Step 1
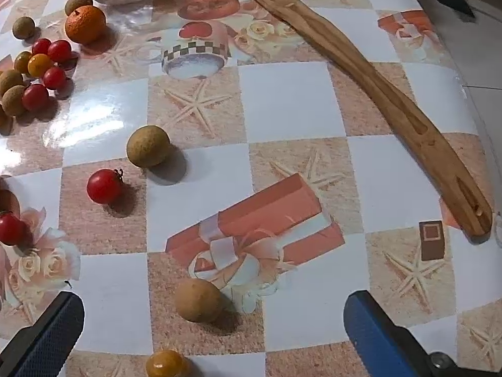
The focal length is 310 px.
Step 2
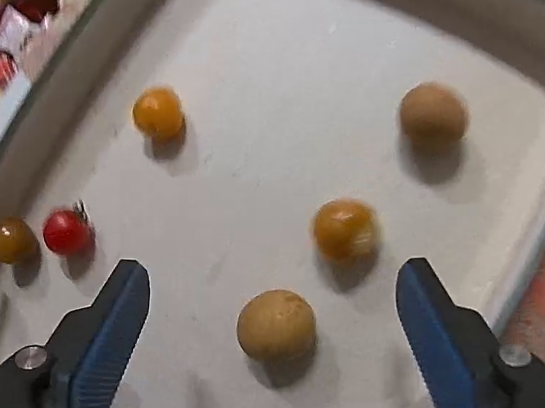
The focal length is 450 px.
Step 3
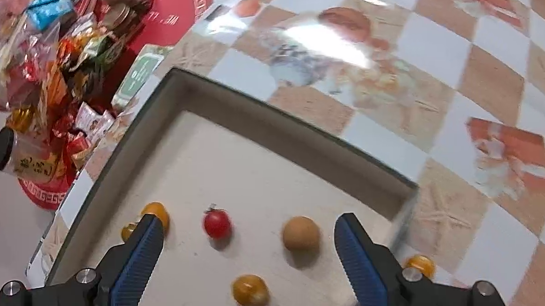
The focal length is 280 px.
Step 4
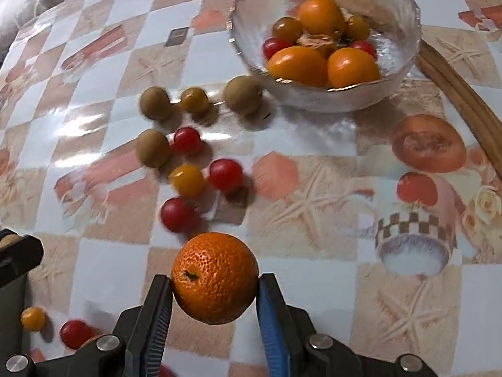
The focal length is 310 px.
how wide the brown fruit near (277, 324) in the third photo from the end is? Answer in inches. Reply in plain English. The breadth of the brown fruit near (277, 324) in the third photo from the end is about 1.1 inches.
